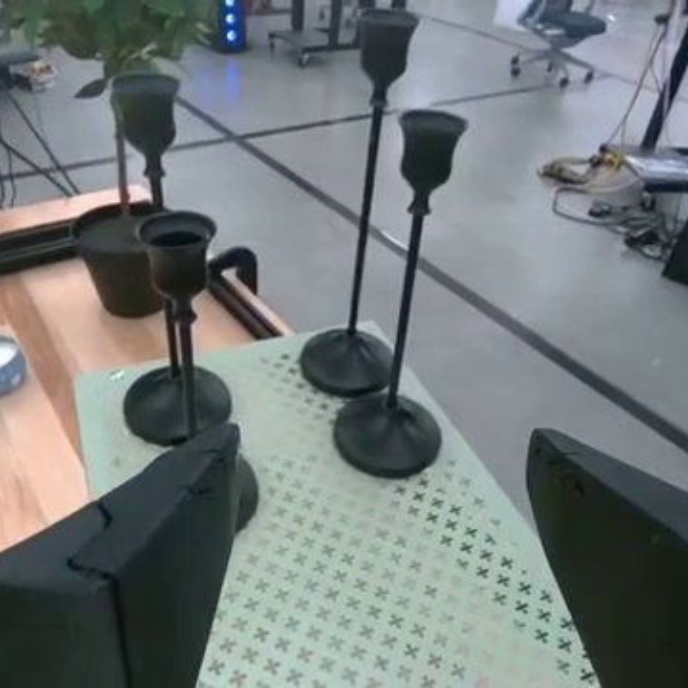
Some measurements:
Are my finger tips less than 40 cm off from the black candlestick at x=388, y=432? Yep
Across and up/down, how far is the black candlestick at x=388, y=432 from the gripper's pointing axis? 2.7 cm to the right / 13.0 cm down
